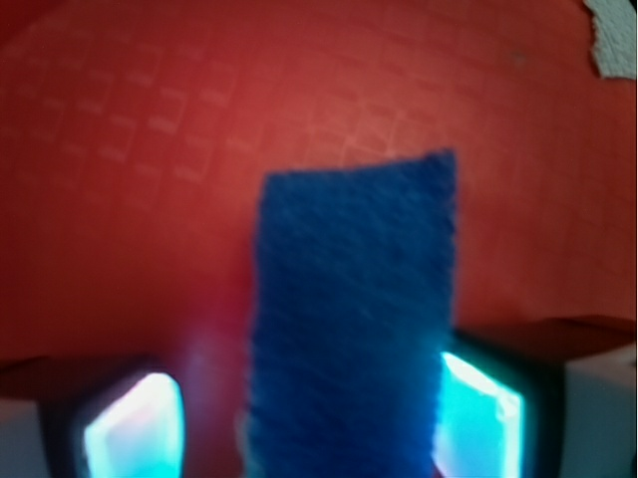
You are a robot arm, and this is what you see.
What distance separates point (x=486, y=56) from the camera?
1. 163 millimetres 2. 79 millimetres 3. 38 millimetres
2. 79 millimetres
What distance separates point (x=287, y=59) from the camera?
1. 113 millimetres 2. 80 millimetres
2. 80 millimetres
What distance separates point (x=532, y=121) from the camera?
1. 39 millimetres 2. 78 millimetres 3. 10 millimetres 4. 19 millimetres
2. 78 millimetres
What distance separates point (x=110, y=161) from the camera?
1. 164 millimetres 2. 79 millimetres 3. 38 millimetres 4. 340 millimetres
2. 79 millimetres
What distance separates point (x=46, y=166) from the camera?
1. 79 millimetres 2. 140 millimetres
1. 79 millimetres
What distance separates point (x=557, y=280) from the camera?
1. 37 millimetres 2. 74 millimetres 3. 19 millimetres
2. 74 millimetres
